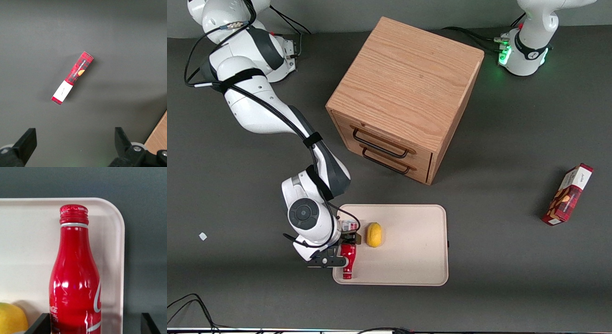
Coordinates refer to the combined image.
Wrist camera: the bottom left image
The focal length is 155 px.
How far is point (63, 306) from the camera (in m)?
0.13
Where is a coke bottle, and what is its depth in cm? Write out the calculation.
Pixel: (76, 287)
Edge pixels: (49, 282), (100, 281)
Span in pixels = sqrt((100 - 49)^2 + (282 - 281)^2) = 51 px
Real span: about 4.6 cm
Depth = focal length * real span / span in pixels = 155 * 4.6 / 51 = 14.0 cm
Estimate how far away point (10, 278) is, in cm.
18.9
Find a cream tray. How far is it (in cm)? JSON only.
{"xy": [13, 238], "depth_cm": 18.8}
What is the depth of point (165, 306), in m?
0.18
